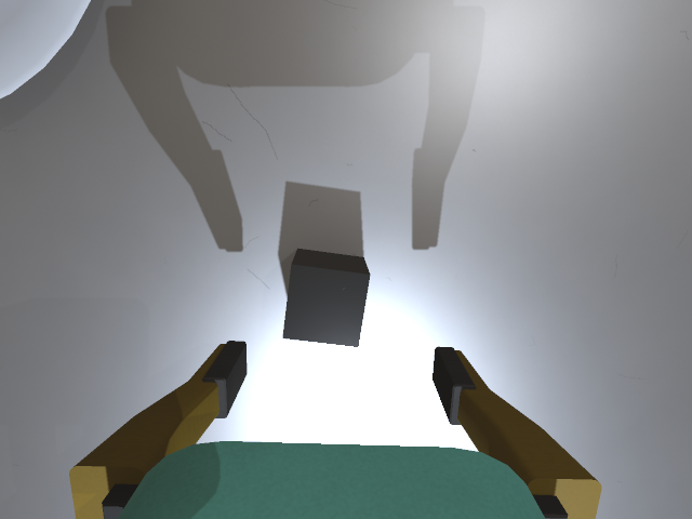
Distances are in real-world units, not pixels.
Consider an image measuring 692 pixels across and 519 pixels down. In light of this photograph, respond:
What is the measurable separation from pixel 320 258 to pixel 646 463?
0.220 metres

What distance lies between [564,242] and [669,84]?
8.2 cm

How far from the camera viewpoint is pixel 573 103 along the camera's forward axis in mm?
183

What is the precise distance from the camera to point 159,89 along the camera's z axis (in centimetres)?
17.5

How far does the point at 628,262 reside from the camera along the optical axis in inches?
7.93

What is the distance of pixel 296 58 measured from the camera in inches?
6.88

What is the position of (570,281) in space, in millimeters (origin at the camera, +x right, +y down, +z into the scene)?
(112, 11, 203)

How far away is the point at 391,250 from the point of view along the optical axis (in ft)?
0.641

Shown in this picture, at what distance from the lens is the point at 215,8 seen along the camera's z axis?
0.169 metres

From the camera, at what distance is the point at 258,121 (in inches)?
7.09

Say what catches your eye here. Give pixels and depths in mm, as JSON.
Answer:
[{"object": "cube", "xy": [325, 297], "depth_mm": 166}]

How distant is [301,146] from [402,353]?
11.3 centimetres

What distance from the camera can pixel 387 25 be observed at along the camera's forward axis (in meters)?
0.173

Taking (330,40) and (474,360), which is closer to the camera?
(330,40)

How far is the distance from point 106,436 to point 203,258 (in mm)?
111

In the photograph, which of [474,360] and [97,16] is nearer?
[97,16]

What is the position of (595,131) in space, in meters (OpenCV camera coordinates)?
(0.115, -0.059, 0.186)

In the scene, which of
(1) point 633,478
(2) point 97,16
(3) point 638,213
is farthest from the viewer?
(1) point 633,478
